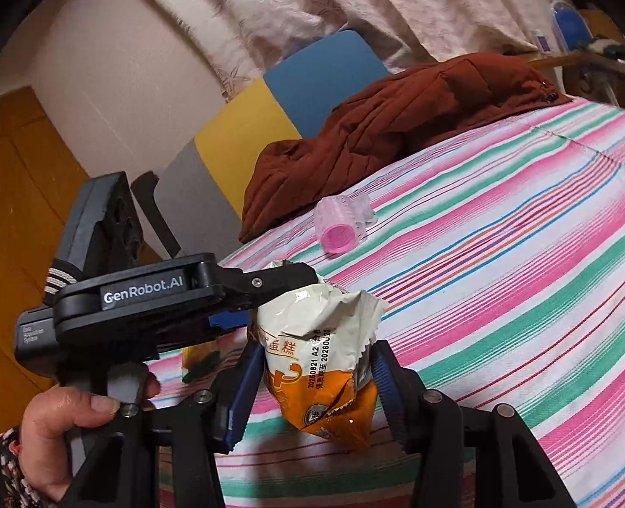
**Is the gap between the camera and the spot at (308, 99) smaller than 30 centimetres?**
No.

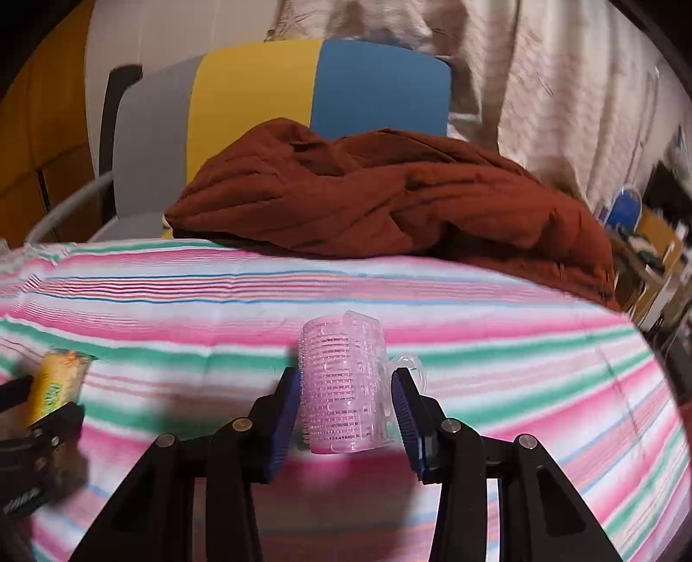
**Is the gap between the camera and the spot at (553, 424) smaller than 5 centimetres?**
No.

